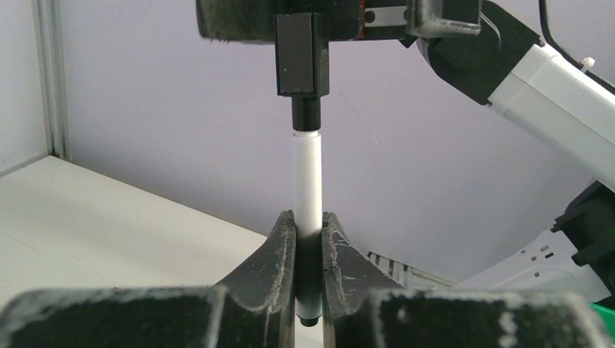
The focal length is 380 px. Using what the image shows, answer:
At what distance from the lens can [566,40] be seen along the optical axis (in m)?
0.534

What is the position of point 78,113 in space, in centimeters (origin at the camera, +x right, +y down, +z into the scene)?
(-48.6, -12.8, 80.3)

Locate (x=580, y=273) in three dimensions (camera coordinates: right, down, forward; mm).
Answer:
(242, 88, 325)

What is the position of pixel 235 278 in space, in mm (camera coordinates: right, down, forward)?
(-16, 24, 86)

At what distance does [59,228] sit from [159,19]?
40.0cm

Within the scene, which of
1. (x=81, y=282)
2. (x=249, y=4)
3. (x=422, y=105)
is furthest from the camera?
(x=422, y=105)

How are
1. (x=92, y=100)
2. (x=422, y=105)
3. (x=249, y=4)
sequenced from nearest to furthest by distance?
(x=249, y=4), (x=422, y=105), (x=92, y=100)

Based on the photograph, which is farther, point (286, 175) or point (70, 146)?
point (70, 146)

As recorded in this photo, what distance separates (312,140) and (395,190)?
0.612 meters

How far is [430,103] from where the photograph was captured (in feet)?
2.054

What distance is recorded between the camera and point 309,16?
106 millimetres

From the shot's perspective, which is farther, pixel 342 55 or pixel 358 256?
pixel 342 55

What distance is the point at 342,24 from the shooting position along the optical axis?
123 millimetres

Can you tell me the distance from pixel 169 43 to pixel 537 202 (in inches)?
28.32

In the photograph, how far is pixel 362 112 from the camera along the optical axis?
659 mm

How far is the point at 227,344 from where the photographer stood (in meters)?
0.032

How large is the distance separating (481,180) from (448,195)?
6.4cm

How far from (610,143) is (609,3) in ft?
1.219

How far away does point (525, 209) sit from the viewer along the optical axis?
2.173 ft

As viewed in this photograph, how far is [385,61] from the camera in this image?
615mm

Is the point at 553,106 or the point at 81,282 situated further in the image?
the point at 81,282

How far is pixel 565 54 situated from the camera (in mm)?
275

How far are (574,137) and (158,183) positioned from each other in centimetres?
76.5
